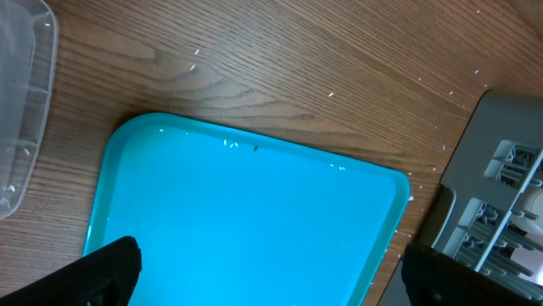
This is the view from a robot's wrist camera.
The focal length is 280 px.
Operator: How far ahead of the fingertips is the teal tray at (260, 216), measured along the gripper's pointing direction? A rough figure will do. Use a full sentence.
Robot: The approach-axis offset between the TCP and the teal tray at (260, 216) is 8 in.
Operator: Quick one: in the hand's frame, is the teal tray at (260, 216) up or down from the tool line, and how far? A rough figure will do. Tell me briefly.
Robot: It's 6 in down in the gripper's frame.
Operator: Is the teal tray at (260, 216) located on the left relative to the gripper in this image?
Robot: Yep
